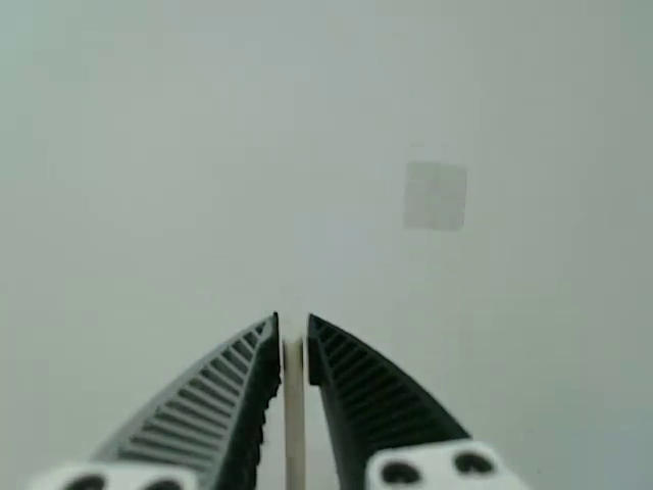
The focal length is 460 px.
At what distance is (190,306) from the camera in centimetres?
34.1

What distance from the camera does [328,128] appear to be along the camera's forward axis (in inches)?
14.03

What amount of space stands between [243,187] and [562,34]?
293 mm

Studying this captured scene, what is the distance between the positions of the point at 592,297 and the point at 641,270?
54 mm

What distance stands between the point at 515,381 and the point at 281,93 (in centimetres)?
30.4

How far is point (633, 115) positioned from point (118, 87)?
418 mm

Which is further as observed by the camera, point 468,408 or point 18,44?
point 468,408

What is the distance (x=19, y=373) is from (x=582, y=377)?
0.440 meters

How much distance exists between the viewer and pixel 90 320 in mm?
327

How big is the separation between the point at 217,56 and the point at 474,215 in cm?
23.6

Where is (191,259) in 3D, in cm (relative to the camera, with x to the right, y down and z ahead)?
(-9.9, 1.0, 34.0)

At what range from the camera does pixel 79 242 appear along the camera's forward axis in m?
0.325

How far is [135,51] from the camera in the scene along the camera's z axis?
1.079 ft

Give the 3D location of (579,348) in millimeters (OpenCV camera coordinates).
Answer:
(218, 88, 397)

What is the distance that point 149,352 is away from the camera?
33.6 cm

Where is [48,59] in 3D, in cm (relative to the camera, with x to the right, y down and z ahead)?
(-19.1, -12.9, 31.9)

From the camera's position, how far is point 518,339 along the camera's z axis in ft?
1.279

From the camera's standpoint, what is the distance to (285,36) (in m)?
0.348

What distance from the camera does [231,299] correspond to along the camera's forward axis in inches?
13.65
